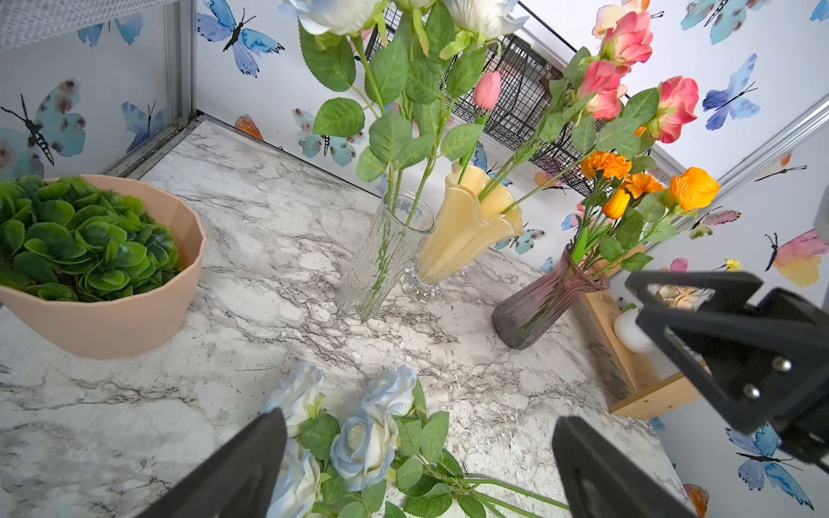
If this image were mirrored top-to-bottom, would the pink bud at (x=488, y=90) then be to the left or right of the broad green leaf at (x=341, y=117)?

right

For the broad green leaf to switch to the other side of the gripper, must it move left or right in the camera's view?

right

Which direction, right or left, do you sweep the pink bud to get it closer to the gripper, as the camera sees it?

left

